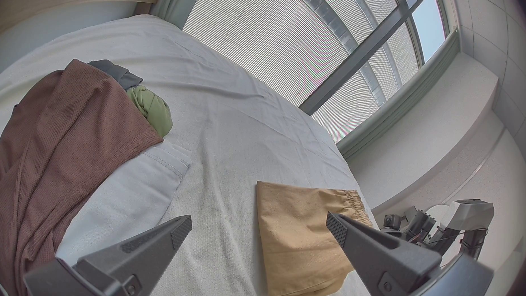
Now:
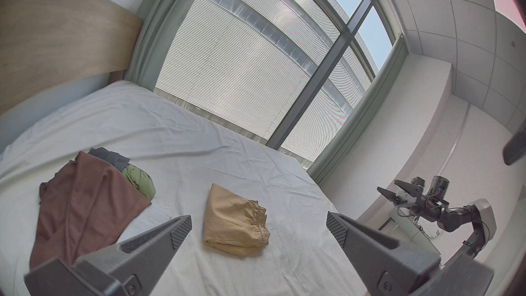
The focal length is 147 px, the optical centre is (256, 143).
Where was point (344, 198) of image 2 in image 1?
[366, 184]
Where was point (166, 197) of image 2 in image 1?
[186, 137]
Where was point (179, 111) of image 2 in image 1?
[210, 51]
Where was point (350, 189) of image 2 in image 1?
[375, 175]
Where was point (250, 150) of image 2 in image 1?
[286, 108]
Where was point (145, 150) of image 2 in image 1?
[165, 77]
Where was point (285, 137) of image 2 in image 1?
[321, 104]
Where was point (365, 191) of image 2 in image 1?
[389, 181]
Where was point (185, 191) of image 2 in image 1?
[213, 133]
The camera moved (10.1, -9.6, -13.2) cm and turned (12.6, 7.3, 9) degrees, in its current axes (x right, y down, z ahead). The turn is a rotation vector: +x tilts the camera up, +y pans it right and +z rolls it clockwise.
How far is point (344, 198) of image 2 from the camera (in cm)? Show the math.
Same point in image 1: (366, 184)
Lens distortion: too large to triangulate
Depth ~ 178.5 cm
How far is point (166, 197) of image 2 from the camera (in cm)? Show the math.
Same point in image 1: (186, 137)
Lens distortion: too large to triangulate
Depth ~ 41.7 cm
